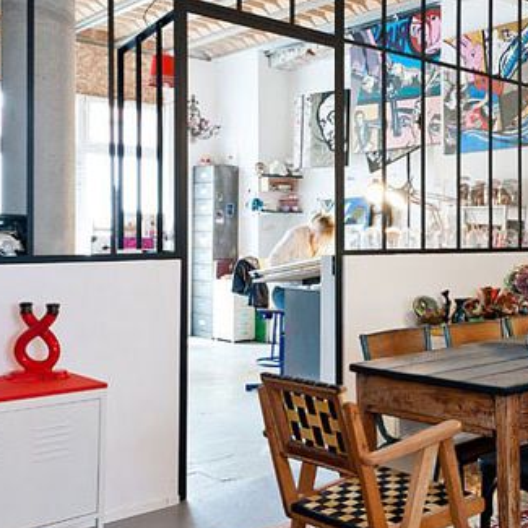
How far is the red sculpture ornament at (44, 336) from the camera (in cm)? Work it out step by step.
Endpoints: (47, 303), (44, 377)
Real size ≈ 31.0 cm
Size in the image = √((47 - 44)² + (377 - 303)²) = 74 px
Focal length ≈ 800 px
Distance from the camera = focal length · real size / size in the image = 800 · 31.0 / 74 = 335.1 cm
